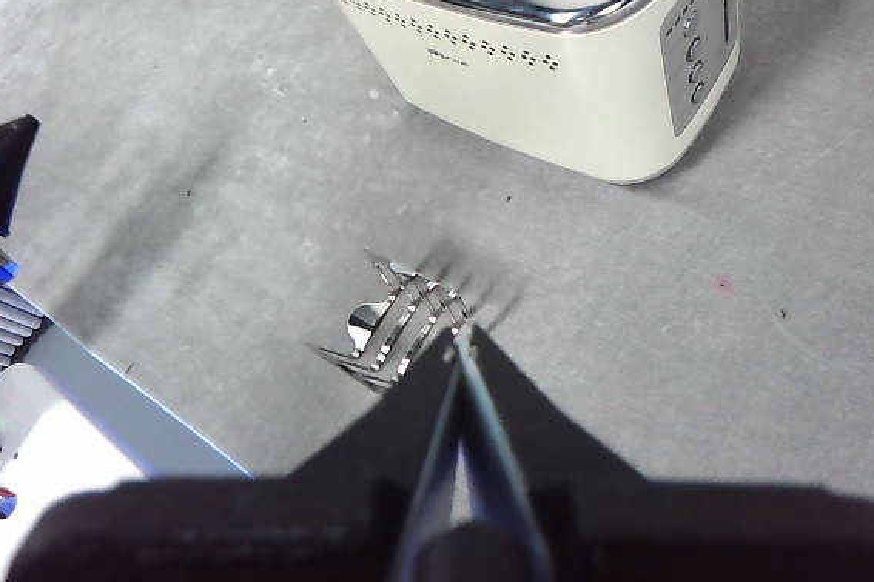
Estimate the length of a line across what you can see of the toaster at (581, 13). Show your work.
Real span ≈ 24.2 cm
Endpoints: (344, 13), (739, 13)
Span in the image = 739 - 344 = 395 px
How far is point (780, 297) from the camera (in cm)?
41.0
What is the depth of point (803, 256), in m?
0.416
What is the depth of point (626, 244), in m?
0.457
